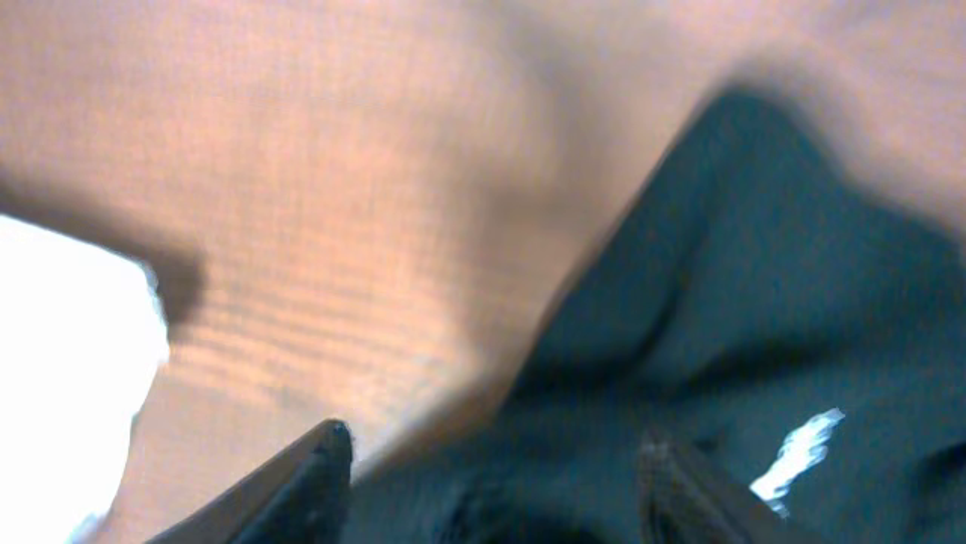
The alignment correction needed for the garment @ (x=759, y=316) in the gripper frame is 13.7 centimetres to the right and 5.5 centimetres down.
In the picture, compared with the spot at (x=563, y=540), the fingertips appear higher.
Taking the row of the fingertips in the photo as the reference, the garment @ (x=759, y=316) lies above it.
